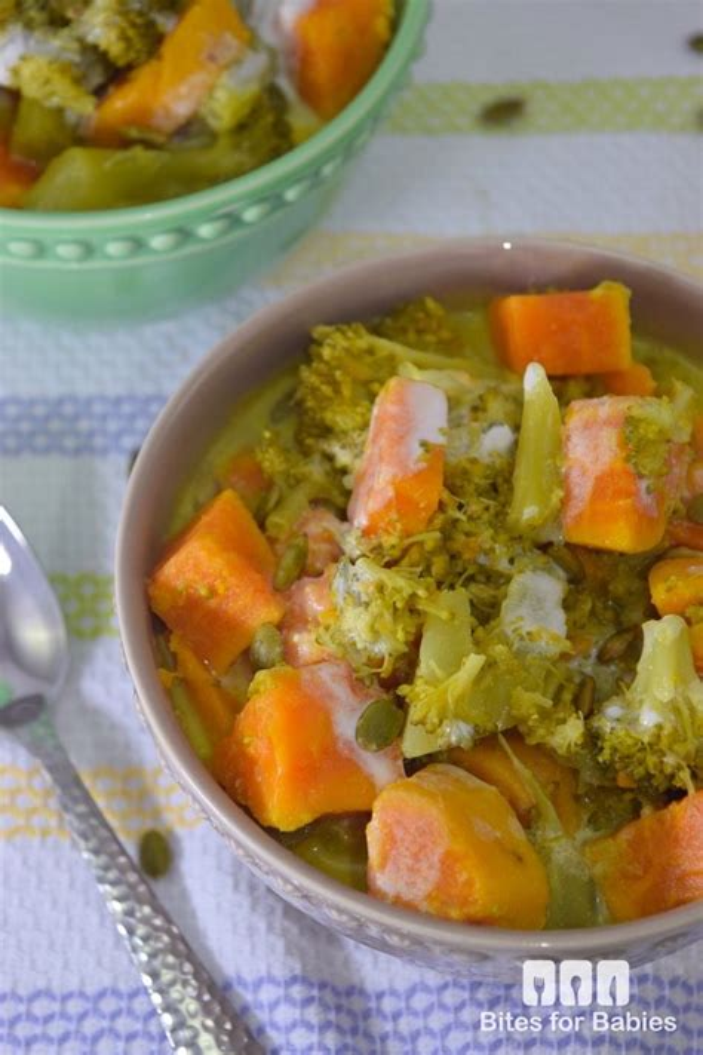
Query: width of the sweet potato chunk located at 303,748? Use inches.
Result: approximately 1.3in
